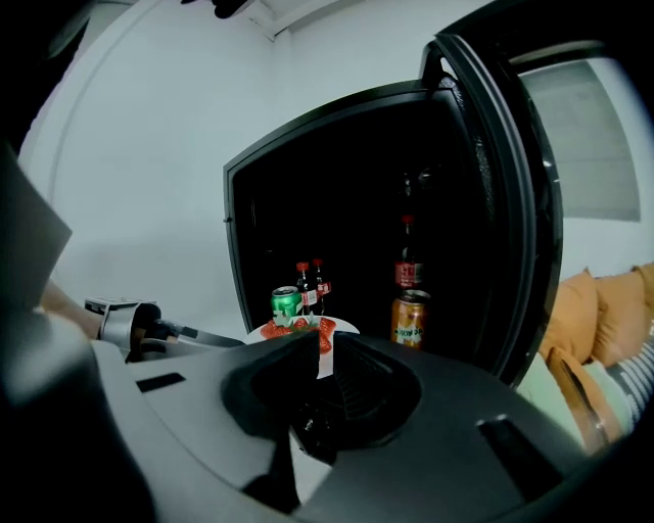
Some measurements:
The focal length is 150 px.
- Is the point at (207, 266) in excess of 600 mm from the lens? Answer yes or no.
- no
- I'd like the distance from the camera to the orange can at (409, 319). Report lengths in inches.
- Maybe 6.7 in.
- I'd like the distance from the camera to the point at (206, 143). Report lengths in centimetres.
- About 39.7 cm.
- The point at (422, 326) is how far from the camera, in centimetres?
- 16.7 cm, roughly.
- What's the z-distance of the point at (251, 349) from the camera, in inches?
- It's 2.5 in away.
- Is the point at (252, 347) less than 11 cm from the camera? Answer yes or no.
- yes
